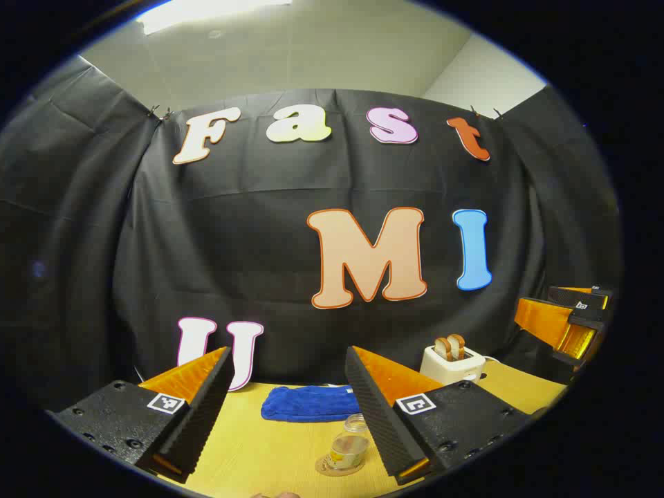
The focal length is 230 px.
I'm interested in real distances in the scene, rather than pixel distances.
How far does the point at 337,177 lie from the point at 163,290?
718 millimetres

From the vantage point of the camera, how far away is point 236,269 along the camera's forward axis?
59.8cm

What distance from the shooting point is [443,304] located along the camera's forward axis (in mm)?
613

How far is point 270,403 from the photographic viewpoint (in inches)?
16.33

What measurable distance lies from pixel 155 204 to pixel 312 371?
86.3cm

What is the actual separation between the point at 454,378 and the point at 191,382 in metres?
0.523

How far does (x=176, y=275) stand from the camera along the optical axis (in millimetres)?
586

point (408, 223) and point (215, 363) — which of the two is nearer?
point (215, 363)

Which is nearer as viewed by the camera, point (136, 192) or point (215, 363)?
point (215, 363)

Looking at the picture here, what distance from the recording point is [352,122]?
72.3 cm

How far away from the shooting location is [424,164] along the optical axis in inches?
27.30

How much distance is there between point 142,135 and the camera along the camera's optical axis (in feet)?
2.035

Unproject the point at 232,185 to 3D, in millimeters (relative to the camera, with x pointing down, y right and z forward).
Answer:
(-241, -318, 647)

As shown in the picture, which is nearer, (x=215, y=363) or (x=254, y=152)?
(x=215, y=363)

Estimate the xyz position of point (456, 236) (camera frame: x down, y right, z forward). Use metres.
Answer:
(-0.047, 0.404, 0.635)

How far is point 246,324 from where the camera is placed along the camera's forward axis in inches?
22.85

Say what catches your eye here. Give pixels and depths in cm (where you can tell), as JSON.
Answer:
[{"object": "white toaster", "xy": [453, 368], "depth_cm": 38.0}, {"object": "table", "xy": [258, 449]}, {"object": "folded blue cloth", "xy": [308, 403], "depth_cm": 43.4}, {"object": "small clear water bottle", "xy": [350, 448]}]

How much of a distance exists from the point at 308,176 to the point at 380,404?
2.235 feet
